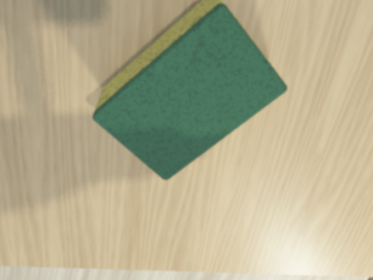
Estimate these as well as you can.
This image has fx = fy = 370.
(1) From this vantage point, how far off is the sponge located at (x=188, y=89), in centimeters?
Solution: About 18.8 cm.
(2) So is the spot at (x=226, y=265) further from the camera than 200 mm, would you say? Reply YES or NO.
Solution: YES
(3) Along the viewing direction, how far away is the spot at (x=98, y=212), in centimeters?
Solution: It's 27.6 cm away.
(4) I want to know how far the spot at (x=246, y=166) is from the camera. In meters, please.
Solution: Estimated at 0.261 m.
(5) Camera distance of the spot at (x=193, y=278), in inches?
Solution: 12.5 in or so.
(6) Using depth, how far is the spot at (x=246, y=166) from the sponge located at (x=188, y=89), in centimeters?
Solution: About 9.5 cm, straight-line.
